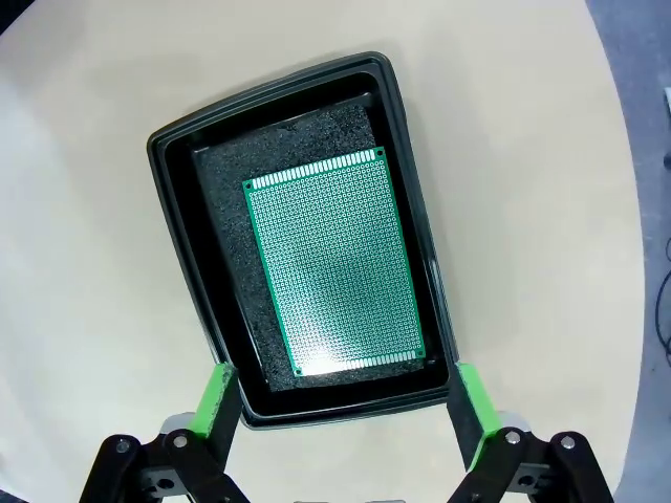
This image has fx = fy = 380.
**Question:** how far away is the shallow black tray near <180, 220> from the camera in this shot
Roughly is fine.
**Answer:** ~8 inches.

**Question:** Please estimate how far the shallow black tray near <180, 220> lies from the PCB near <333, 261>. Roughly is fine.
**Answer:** ~3 inches.

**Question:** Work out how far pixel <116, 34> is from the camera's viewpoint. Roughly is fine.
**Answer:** ~8 inches.

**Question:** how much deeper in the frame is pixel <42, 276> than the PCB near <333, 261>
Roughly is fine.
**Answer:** ~2 inches.

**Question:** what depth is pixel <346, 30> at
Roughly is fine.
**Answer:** ~7 inches.

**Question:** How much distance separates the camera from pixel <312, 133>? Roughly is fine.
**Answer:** ~8 inches.

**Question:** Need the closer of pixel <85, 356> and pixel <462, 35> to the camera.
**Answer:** Pixel <462, 35>.

